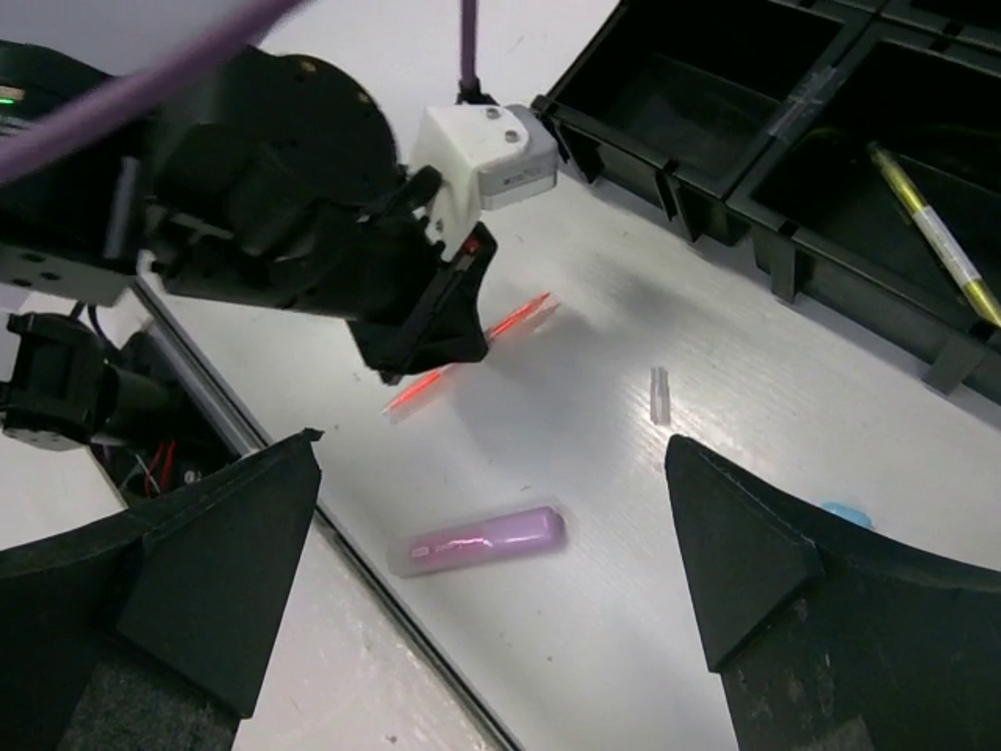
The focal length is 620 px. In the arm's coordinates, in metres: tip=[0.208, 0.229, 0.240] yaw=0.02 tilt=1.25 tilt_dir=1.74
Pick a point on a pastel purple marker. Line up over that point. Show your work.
Pastel purple marker: at (537, 531)
Where the gripper would land: (671, 531)
Offset right in the picture ≈ -0.074 m
Offset up in the picture ≈ 0.001 m
Picture right, in the arm's axes = (cos(yaw), sin(yaw)) = (cos(0.02), sin(0.02)) = (1.000, 0.020)
Picture up, in the arm's axes = (-sin(yaw), cos(yaw)) = (-0.020, 1.000)
Move = offset right × picture right + offset up × picture up = -0.074 × (1.000, 0.020) + 0.001 × (-0.020, 1.000) = (-0.074, 0.000) m
Target = tip + move = (0.208, 0.229) + (-0.074, 0.000) = (0.134, 0.229) m
Length of the move = √((-0.074)² + 0.000²) = 0.074 m
Already lined up (within 0.02 m)? 0.074 ≥ 0.02, so no
